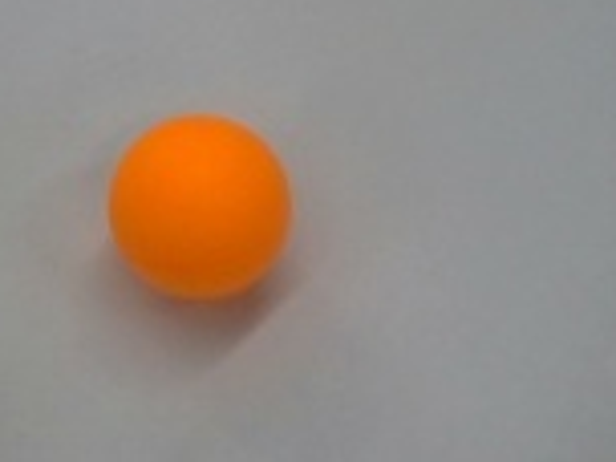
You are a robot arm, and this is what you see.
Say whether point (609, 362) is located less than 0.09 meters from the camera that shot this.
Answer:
No.
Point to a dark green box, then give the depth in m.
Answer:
No dark green box visible.
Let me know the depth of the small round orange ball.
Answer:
0.178 meters.
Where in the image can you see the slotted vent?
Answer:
Not in frame.
